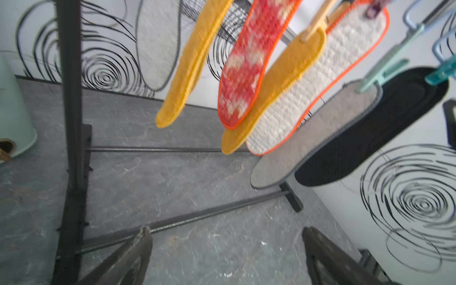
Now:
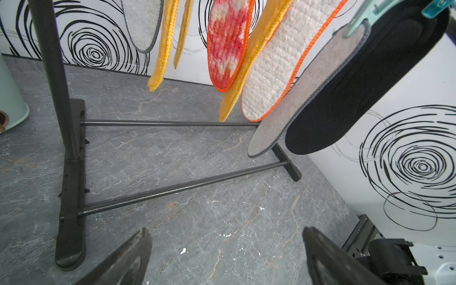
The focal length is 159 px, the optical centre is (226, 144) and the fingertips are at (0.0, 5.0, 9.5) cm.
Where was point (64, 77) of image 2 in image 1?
[80, 112]
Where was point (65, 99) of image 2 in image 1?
[78, 133]
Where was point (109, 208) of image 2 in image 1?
[108, 245]
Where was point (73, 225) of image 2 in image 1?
[69, 265]
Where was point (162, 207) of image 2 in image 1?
[162, 243]
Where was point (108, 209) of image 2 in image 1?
[106, 246]
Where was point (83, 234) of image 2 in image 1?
[79, 275]
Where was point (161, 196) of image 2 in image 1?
[161, 230]
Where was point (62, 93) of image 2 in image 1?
[76, 131]
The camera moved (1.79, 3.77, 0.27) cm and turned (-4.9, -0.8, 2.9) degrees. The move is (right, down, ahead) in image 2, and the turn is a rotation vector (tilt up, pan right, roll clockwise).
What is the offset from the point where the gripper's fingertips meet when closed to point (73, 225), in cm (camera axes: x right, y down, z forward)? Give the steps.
In image 1: (69, 265)
Lens distortion: small
With the camera's turn undone = (69, 265) rotated by (4.9, 0.8, -2.9) degrees = (88, 250)
Parallax in y = 250 - 225 = 25 px
Pixels from centre = 250 - 144 = 106 px
Depth = (focal length * move down - pixels from centre * move ahead) / parallax = (159 * 3.77 - 106 * 0.27) / 25 = (599.43 - 28.62) / 25 = 570.81 / 25 = 22.8 cm
Right of the camera: about -22.0 cm
Down from the camera: about 10.9 cm
From the fingertips = (right, down, depth) - fingertips = (-22.0, 10.9, 22.8) - (0.0, 5.0, 9.5) = (-22.0, 5.9, 13.3) cm
Between the fingers? no
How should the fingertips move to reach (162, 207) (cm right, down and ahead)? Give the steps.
In image 1: (162, 243)
Lens distortion: small, but non-square pixels can throw off triangulation
Estimated depth: about 31.8 cm
Right of the camera: about -12.9 cm
Down from the camera: about 11.9 cm
From the fingertips = (right, down, depth) - fingertips = (-12.9, 11.9, 31.8) - (0.0, 5.0, 9.5) = (-12.9, 6.9, 22.3) cm
Between the fingers? no
